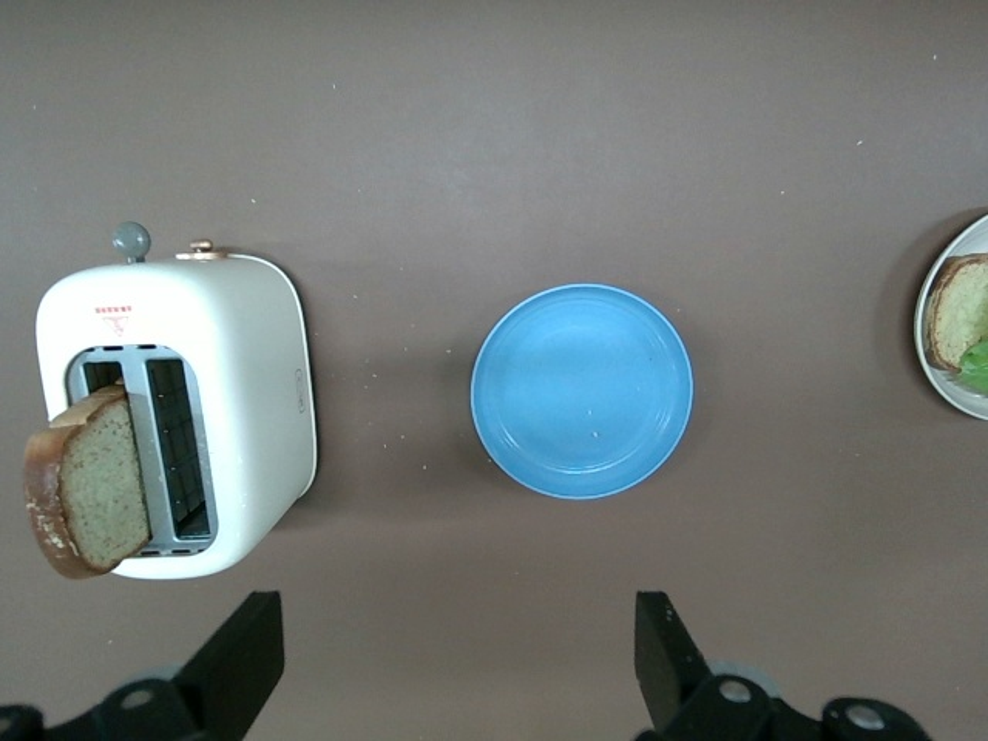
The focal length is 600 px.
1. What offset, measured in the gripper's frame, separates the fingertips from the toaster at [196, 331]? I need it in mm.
left by 187mm / up by 72mm / forward by 230mm
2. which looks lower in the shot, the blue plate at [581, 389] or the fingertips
the fingertips
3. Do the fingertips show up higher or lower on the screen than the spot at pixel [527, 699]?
higher
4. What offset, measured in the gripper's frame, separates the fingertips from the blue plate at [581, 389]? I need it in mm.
right by 85mm / up by 16mm / forward by 390mm
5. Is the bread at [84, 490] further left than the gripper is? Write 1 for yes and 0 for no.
1
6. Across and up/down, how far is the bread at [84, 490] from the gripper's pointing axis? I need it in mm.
left by 239mm / down by 23mm
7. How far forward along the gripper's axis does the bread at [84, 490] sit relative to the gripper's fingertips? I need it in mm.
190mm
